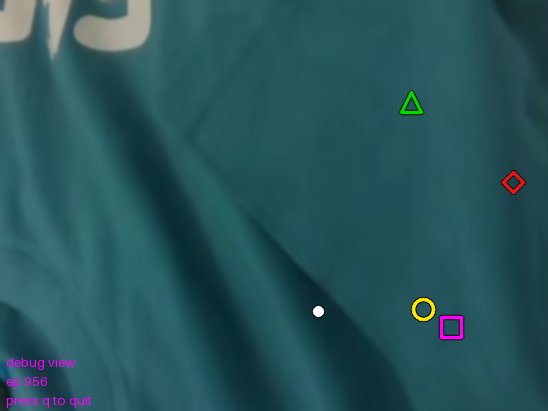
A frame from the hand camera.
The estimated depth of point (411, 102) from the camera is 218 millimeters.
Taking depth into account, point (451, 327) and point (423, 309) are 9 millimeters apart.
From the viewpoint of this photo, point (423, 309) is 214 millimeters away.
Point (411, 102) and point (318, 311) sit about 64 millimeters from each other.
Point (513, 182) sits 200 millimeters from the camera.
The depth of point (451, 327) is 209 millimeters.
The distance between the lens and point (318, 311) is 235 millimeters.
